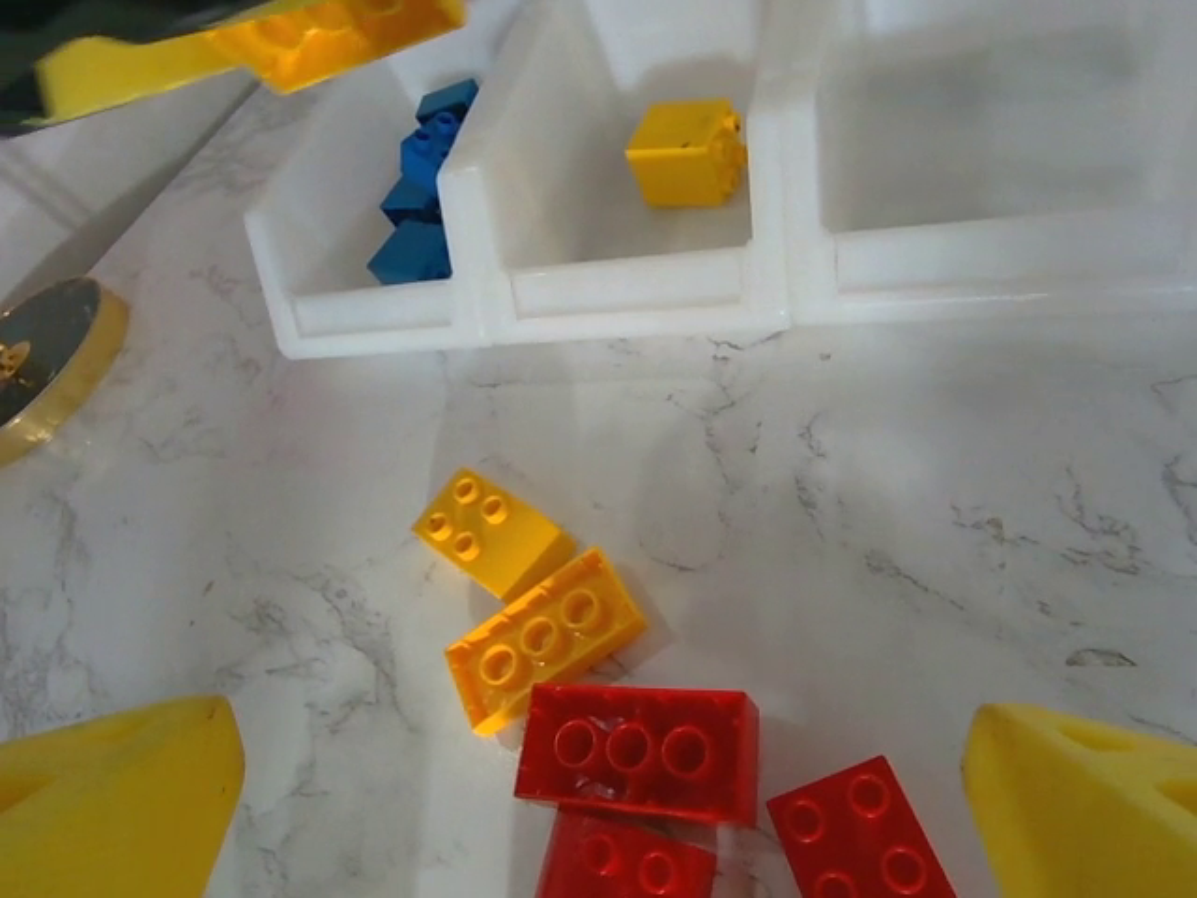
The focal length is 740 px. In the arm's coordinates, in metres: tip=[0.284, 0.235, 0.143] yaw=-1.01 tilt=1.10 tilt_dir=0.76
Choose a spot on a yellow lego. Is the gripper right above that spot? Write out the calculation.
Yellow lego: at (580, 616)
Where the gripper would land: (775, 858)
Error right in the image: about -0.056 m
Error up in the image: about 0.075 m
Image right, in the arm's axes = (cos(yaw), sin(yaw)) = (cos(-1.01), sin(-1.01)) = (0.532, -0.847)
Image up, in the arm's axes = (-sin(yaw), cos(yaw)) = (0.847, 0.532)
Move = error right * image right + error up * image up = -0.056 * (0.532, -0.847) + 0.075 * (0.847, 0.532) = (0.034, 0.087) m
Target = tip + move = (0.284, 0.235) + (0.034, 0.087) = (0.318, 0.322) m
Length of the move = sqrt(0.034^2 + 0.087^2) = 0.093 m
Lined up (within 0.02 m)? 0.093 >= 0.02, so no
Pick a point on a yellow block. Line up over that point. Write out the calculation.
Yellow block: at (687, 158)
Where the gripper would land: (775, 858)
Error right in the image: about 0.004 m
Error up in the image: about 0.257 m
Image right, in the arm's axes = (cos(yaw), sin(yaw)) = (cos(-1.01), sin(-1.01)) = (0.532, -0.847)
Image up, in the arm's axes = (-sin(yaw), cos(yaw)) = (0.847, 0.532)
Move = error right * image right + error up * image up = 0.004 * (0.532, -0.847) + 0.257 * (0.847, 0.532) = (0.220, 0.133) m
Target = tip + move = (0.284, 0.235) + (0.220, 0.133) = (0.504, 0.368) m
Length of the move = sqrt(0.220^2 + 0.133^2) = 0.257 m
Lined up before the move (within 0.02 m)? 0.257 >= 0.02, so no
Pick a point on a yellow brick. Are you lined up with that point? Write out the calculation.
Yellow brick: at (492, 534)
Where the gripper would land: (775, 858)
Error right in the image: about -0.084 m
Error up in the image: about 0.106 m
Image right, in the arm's axes = (cos(yaw), sin(yaw)) = (cos(-1.01), sin(-1.01)) = (0.532, -0.847)
Image up, in the arm's axes = (-sin(yaw), cos(yaw)) = (0.847, 0.532)
Move = error right * image right + error up * image up = -0.084 * (0.532, -0.847) + 0.106 * (0.847, 0.532) = (0.045, 0.128) m
Target = tip + move = (0.284, 0.235) + (0.045, 0.128) = (0.329, 0.363) m
Length of the move = sqrt(0.045^2 + 0.128^2) = 0.136 m
Lined up (within 0.02 m)? 0.136 >= 0.02, so no
